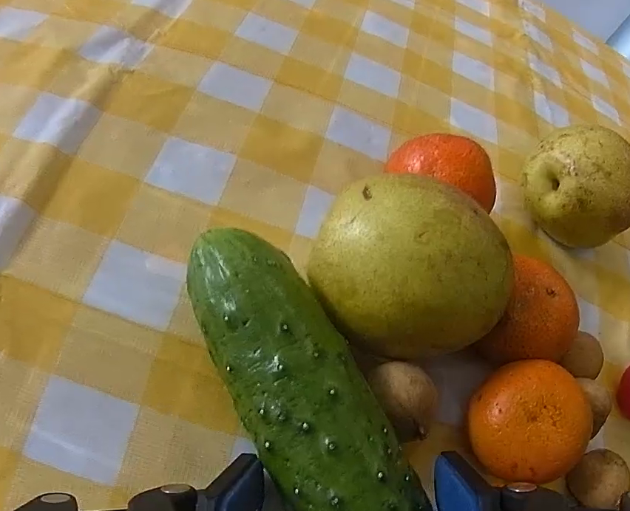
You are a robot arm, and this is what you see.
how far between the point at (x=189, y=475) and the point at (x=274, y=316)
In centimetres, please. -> 5.5 cm.
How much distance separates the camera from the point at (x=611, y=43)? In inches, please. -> 55.4 in.
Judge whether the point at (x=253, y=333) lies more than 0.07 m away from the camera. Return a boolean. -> True
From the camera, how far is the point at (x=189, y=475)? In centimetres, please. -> 15.2 cm.
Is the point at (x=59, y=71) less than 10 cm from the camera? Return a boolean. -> False
